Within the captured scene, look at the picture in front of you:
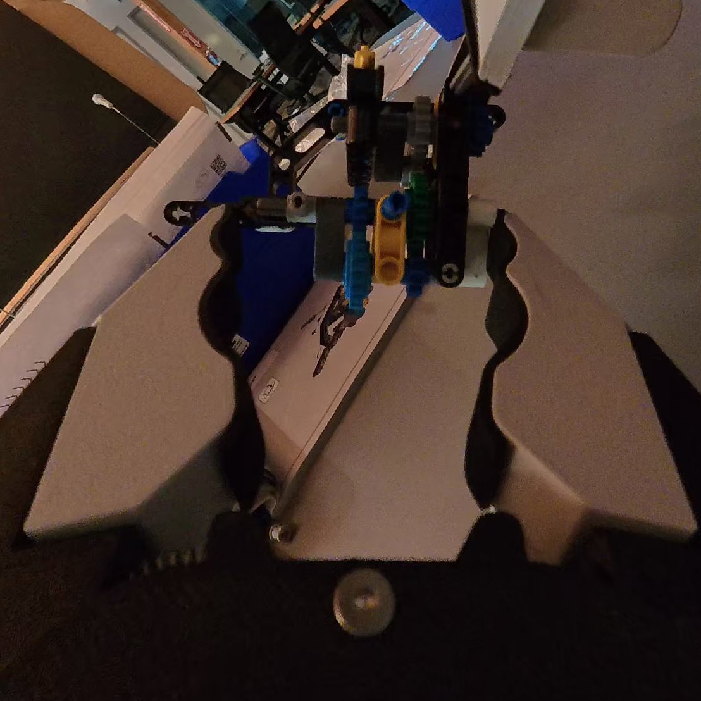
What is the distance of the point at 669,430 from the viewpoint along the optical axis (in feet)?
0.24

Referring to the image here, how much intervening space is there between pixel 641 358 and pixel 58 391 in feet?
0.30

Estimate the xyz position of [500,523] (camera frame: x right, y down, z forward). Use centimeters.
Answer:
(1.8, 1.9, 6.5)

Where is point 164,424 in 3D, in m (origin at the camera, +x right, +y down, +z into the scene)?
(-0.026, 0.009, 0.077)

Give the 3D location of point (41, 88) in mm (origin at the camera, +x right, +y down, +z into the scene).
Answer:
(-307, -264, 481)

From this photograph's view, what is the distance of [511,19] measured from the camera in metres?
0.09

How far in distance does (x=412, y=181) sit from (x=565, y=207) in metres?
0.12

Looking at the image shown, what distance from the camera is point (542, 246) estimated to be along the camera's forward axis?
0.11 metres

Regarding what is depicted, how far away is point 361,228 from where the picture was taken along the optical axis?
0.13m

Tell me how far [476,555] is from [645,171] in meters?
0.20

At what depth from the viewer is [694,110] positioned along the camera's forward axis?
18.9 centimetres

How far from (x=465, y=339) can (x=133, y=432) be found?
0.563ft

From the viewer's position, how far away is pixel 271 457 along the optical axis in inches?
11.43

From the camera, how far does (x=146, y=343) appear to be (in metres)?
0.09

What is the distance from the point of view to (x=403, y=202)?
122mm

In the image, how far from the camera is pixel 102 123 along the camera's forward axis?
48.1 cm
